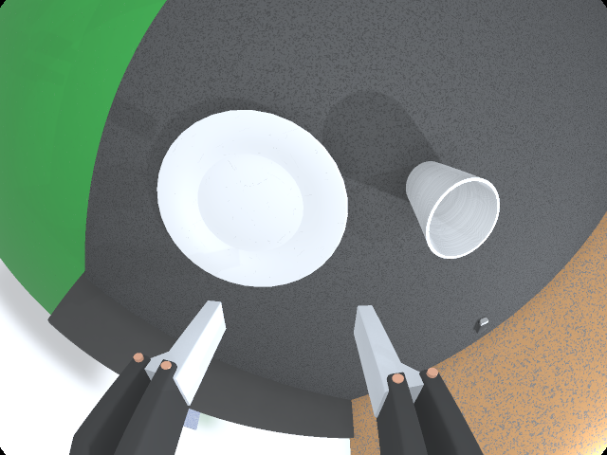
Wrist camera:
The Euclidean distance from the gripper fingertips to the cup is 0.22 metres.
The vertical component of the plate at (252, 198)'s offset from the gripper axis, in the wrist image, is 0.05 metres up.
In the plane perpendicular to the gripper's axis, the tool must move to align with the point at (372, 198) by 0.08 metres to the right and 0.05 metres up.
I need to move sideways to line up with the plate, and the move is 0.05 metres to the left.
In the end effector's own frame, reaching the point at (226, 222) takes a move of 0.09 metres to the left, 0.02 metres up and 0.15 metres forward.
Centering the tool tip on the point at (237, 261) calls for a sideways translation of 0.08 metres to the left.
